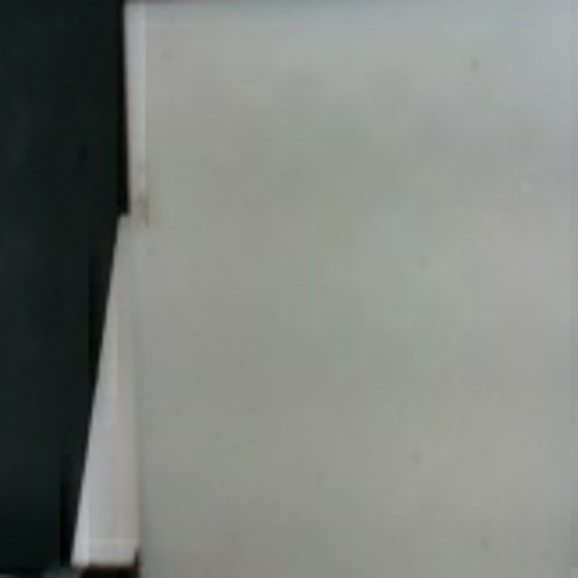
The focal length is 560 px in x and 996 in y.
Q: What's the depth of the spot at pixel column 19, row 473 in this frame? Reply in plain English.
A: Looking through the camera, the spot at pixel column 19, row 473 is about 0.270 meters away.
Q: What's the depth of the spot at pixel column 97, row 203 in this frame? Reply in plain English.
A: Looking through the camera, the spot at pixel column 97, row 203 is about 0.260 meters away.
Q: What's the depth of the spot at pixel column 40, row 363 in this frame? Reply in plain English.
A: Looking through the camera, the spot at pixel column 40, row 363 is about 0.267 meters away.
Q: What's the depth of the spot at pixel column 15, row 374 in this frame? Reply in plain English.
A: Looking through the camera, the spot at pixel column 15, row 374 is about 0.269 meters away.
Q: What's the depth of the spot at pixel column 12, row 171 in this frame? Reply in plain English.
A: Looking through the camera, the spot at pixel column 12, row 171 is about 0.265 meters away.
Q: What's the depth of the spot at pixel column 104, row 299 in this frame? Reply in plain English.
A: Looking through the camera, the spot at pixel column 104, row 299 is about 0.261 meters away.
